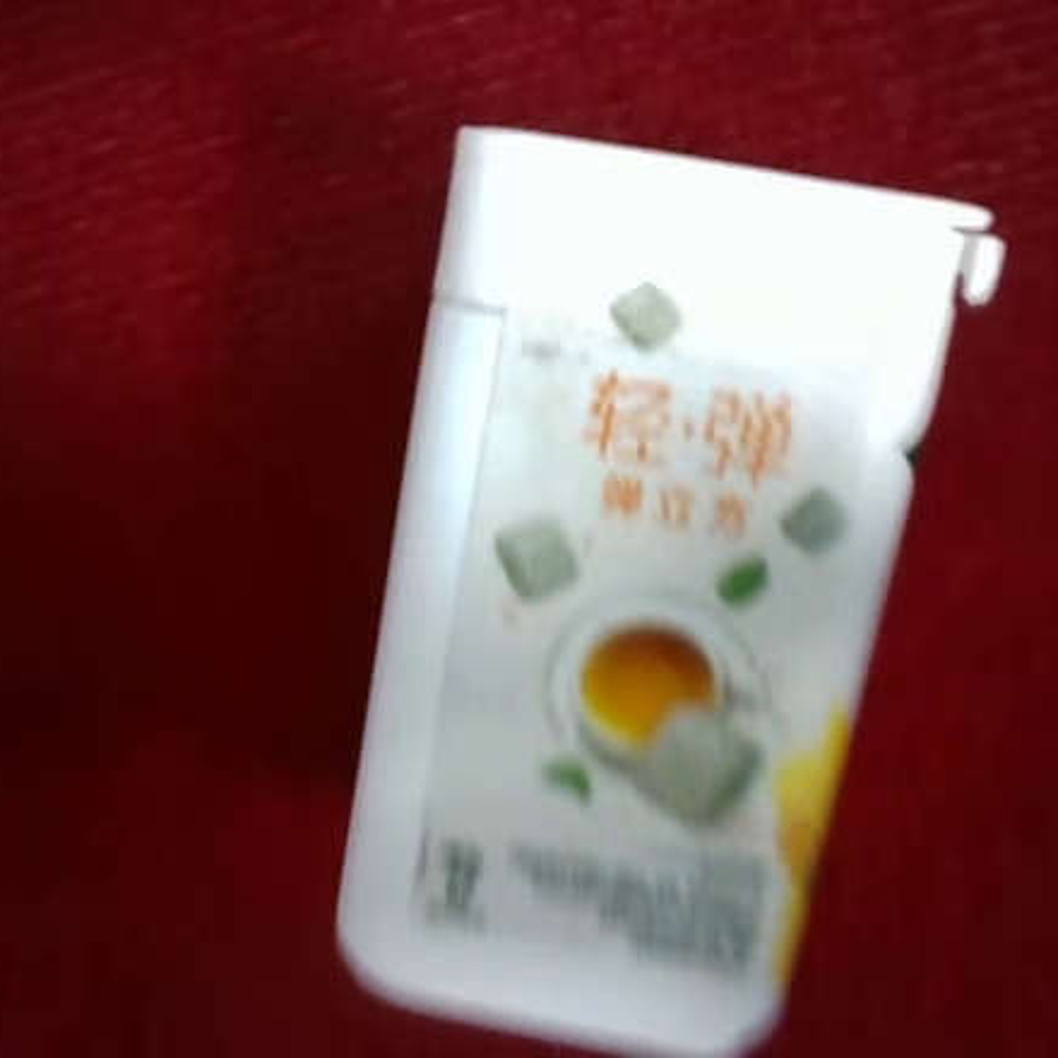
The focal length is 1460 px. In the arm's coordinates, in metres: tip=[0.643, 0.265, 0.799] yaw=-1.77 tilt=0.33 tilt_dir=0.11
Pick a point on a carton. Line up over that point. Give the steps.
Carton: at (652, 602)
Going straight down, the gripper lands at: (540, 801)
Error right in the picture ≈ 0.010 m
Error up in the picture ≈ 0.017 m
Picture right, in the arm's axes = (cos(yaw), sin(yaw)) = (cos(-1.77), sin(-1.77)) = (-0.198, -0.980)
Picture up, in the arm's axes = (-sin(yaw), cos(yaw)) = (0.980, -0.198)
Move = error right × picture right + error up × picture up = 0.010 × (-0.198, -0.980) + 0.017 × (0.980, -0.198) = (0.015, -0.013) m
Goal = tip + move = (0.643, 0.265) + (0.015, -0.013) = (0.658, 0.252) m
Length of the move = √(0.015² + (-0.013)²) = 0.01985 m
Lined up before moving (within 0.02 m)? 0.01985 < 0.02, so yes
